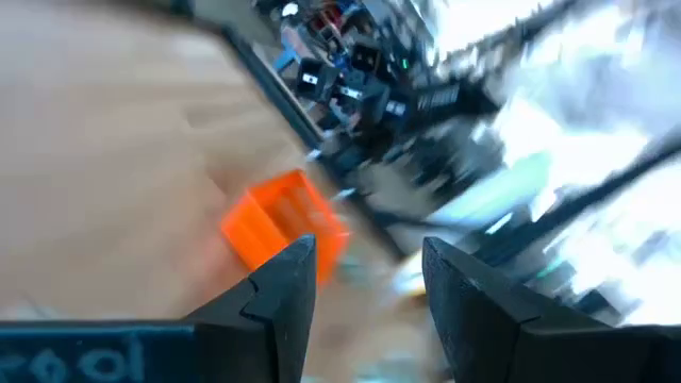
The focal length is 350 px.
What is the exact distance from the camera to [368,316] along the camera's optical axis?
0.50 metres

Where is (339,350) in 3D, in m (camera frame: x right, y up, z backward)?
(-0.003, -0.174, -0.386)

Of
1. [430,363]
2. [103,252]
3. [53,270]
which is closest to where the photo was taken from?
[53,270]

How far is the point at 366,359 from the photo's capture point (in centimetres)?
42.5

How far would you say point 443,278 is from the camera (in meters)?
0.09

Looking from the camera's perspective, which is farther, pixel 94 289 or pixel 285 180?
pixel 285 180

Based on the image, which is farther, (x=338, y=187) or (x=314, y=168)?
(x=338, y=187)

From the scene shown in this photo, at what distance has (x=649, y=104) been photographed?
202.0 centimetres

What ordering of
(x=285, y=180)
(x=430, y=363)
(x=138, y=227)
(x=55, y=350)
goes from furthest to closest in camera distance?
(x=430, y=363) → (x=285, y=180) → (x=138, y=227) → (x=55, y=350)

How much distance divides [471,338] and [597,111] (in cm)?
255.3

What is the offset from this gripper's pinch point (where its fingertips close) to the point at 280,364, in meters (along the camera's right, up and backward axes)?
(-0.023, -0.015, 0.041)

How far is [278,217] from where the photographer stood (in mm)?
434

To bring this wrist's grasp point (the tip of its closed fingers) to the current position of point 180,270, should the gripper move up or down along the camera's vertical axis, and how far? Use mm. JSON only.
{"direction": "down", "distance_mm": 39}

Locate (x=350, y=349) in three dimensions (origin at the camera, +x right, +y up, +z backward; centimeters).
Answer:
(0.9, -18.2, -40.7)

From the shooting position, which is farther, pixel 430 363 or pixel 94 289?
pixel 430 363

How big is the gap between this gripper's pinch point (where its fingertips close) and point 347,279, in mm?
410

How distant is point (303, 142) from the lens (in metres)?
0.69

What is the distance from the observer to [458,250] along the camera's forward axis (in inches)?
3.73

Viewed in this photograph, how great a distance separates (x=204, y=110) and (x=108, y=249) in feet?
0.81

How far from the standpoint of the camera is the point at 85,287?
200mm

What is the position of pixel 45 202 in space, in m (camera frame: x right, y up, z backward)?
(-0.181, -0.004, -0.207)

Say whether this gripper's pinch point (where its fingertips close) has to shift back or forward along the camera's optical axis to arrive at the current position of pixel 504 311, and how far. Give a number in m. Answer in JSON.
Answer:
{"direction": "back", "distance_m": 0.047}

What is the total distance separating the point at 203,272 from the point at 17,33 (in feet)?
0.74

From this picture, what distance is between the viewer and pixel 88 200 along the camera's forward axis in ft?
0.76

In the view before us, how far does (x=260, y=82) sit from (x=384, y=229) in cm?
41.2

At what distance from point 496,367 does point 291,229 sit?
393 millimetres

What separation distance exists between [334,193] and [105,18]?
0.43 m
